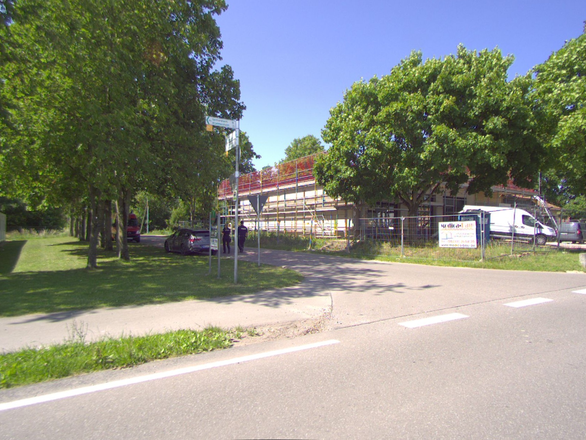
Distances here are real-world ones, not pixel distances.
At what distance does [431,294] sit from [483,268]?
5.71 m

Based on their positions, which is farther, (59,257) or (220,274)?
(59,257)

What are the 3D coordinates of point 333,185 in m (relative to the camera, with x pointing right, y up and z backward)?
(2.29, 1.86, -20.48)

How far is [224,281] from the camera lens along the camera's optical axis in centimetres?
909

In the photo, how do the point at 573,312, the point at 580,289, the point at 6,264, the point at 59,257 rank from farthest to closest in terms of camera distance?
the point at 59,257
the point at 6,264
the point at 580,289
the point at 573,312

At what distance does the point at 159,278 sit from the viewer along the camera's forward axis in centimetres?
991

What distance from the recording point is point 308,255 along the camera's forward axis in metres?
17.3

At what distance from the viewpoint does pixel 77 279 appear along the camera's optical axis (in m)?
10.1

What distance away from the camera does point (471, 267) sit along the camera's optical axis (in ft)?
42.6

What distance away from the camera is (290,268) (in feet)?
40.5

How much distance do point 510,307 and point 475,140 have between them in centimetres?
1082

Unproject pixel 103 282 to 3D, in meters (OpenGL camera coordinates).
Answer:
(-4.90, -1.56, -9.12)

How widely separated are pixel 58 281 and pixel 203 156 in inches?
281

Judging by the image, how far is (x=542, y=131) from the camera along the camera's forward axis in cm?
1608

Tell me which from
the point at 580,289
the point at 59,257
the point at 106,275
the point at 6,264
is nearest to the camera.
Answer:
the point at 580,289

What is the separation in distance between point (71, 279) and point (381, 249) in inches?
534

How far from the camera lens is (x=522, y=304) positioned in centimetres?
705

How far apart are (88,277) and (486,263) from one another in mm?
13625

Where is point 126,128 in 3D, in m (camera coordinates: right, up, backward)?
(-5.06, 2.65, -10.73)

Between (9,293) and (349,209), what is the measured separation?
21576 mm

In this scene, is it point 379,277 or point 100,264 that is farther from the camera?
point 100,264

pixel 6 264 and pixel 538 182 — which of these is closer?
pixel 6 264

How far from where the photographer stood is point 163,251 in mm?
19695
